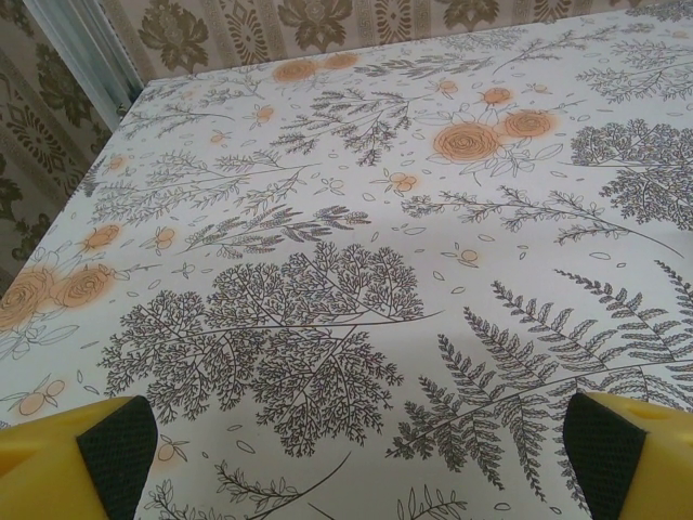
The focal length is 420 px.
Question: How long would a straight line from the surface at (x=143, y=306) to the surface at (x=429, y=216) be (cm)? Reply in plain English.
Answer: 15.9 cm or so.

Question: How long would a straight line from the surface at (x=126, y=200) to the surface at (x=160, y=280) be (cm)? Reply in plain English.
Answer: 8.7 cm or so.

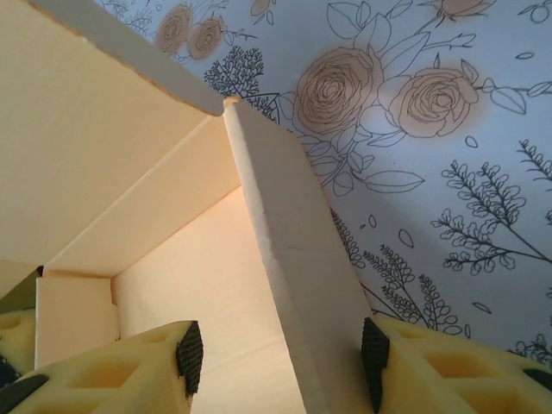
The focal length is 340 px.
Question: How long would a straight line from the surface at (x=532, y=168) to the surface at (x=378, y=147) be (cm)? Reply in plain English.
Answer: 4.8 cm or so.

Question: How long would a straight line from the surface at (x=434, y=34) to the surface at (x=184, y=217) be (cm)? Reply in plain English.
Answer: 13.4 cm or so.

